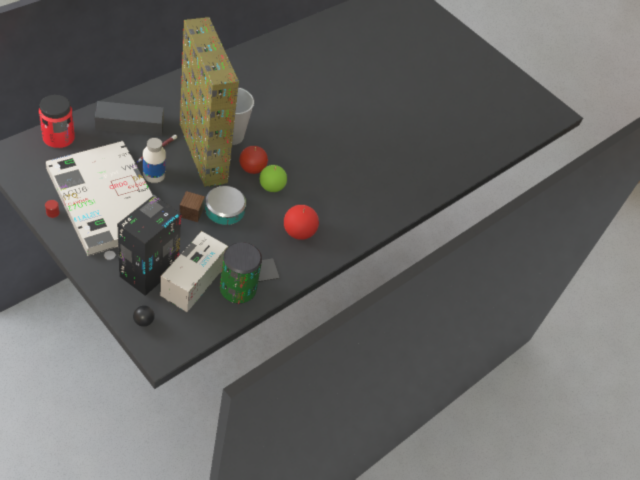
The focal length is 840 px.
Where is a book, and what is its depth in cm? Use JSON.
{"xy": [98, 192], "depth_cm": 173.8}
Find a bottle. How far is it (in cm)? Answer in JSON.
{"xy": [154, 161], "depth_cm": 175.8}
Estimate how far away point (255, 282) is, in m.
1.62
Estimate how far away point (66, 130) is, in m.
1.79
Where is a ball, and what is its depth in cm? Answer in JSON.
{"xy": [143, 316], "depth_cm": 156.1}
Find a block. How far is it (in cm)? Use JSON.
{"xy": [129, 118], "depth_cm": 185.7}
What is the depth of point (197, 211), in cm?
173.5
